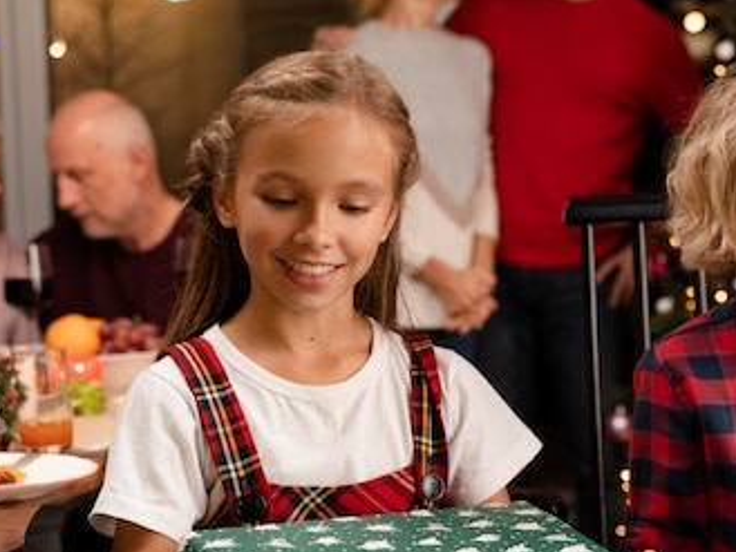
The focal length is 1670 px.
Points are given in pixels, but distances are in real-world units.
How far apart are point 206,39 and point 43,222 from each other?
2.26 feet

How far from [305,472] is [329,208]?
257mm

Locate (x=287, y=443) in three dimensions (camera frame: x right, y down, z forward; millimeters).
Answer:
(-78, 163, 1630)

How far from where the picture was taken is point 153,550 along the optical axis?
5.07 feet

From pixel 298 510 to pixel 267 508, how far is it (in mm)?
30

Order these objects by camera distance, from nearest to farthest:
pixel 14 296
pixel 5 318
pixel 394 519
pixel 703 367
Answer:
pixel 394 519, pixel 703 367, pixel 14 296, pixel 5 318

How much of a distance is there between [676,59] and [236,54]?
1.35m

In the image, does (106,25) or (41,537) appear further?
(106,25)

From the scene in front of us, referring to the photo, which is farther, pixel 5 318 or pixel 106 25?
pixel 106 25

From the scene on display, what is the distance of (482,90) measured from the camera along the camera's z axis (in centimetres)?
375

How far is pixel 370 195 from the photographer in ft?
5.40

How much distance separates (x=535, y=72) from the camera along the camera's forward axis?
3800 mm

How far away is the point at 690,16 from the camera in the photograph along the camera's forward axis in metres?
4.21

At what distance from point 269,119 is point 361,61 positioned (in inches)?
5.6

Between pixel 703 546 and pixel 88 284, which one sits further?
pixel 88 284

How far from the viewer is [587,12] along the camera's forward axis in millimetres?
3803

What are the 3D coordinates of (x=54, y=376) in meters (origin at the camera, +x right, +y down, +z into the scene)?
(-0.45, 0.14, 2.42)

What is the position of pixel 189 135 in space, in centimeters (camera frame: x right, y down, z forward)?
(-50, -39, 469)

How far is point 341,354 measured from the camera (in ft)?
5.64

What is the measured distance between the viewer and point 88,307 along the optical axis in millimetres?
3694

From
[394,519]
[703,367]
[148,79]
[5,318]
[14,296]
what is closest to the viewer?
[394,519]

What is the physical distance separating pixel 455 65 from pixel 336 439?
7.06ft

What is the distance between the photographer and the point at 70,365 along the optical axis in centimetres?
247
